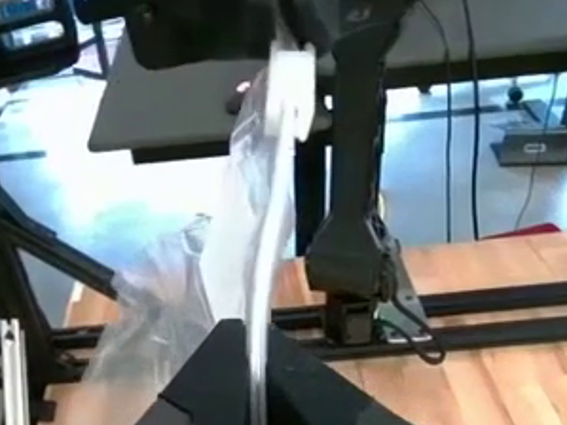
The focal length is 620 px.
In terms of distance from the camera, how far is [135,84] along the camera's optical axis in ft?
3.419

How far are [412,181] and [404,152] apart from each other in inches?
8.58

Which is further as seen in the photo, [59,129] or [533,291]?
[59,129]

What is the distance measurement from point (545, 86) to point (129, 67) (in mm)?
2314

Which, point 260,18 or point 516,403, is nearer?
point 260,18

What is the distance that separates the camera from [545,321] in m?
0.727

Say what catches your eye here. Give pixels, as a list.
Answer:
- clear plastic bag [258, 183]

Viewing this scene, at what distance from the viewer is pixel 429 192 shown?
236.7 centimetres

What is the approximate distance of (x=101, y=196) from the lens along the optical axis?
2434mm

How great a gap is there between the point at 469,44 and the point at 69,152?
2259 millimetres

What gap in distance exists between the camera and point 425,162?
2532 mm

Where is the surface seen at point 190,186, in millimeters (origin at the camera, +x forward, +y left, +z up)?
(2462, 381, 103)

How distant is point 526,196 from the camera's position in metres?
2.315

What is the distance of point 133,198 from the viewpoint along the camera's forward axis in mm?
2410

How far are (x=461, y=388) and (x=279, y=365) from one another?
62.8 cm

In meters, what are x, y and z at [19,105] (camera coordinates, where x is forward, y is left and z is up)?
(3.223, 1.448, 0.593)

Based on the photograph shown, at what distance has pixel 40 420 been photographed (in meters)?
0.630

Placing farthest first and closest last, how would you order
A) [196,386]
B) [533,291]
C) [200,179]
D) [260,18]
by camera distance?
1. [200,179]
2. [533,291]
3. [260,18]
4. [196,386]
